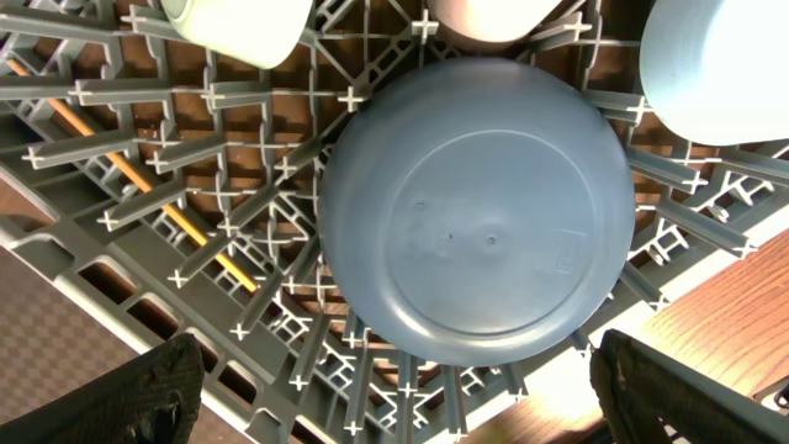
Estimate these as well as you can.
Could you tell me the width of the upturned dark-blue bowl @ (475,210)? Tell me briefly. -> Probably around 0.178 m.
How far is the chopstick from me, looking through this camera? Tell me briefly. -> That's 0.316 m.
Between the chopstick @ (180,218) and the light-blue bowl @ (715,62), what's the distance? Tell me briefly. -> ~0.357 m
